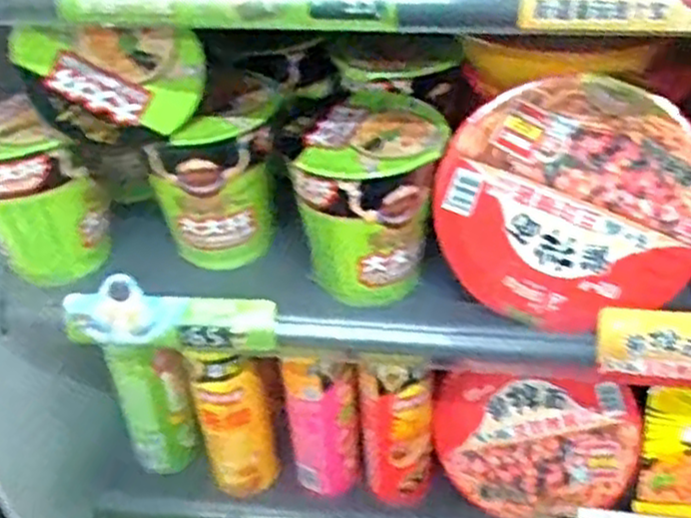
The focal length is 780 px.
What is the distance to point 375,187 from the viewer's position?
20.41 inches

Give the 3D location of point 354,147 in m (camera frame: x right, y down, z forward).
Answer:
(0.007, -0.077, 0.532)

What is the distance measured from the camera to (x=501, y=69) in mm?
568

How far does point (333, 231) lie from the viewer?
0.557m

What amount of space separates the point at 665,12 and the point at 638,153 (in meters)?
0.138

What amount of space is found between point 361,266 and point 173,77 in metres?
0.189

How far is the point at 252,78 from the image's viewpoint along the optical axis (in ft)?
2.078

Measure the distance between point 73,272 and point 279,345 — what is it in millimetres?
178

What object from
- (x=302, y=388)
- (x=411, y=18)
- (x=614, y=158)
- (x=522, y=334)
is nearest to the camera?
(x=411, y=18)

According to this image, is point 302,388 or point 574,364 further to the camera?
point 302,388

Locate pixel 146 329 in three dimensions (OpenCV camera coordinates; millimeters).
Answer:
(-157, 56, 630)

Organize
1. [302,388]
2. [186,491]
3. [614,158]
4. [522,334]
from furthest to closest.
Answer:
1. [186,491]
2. [302,388]
3. [522,334]
4. [614,158]

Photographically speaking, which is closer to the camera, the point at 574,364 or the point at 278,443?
the point at 574,364

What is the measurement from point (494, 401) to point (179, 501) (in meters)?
0.338

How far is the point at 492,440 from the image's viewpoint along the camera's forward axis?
0.753 metres

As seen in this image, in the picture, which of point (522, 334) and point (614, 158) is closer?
point (614, 158)

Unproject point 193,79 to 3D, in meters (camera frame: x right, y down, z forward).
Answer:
(-0.105, -0.124, 0.537)

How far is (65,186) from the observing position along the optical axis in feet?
1.958

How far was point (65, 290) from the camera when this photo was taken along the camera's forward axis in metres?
0.649

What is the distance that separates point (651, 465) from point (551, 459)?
0.293 ft

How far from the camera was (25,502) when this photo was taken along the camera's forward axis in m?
0.784

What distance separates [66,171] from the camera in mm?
588

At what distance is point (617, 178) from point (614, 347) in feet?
0.410
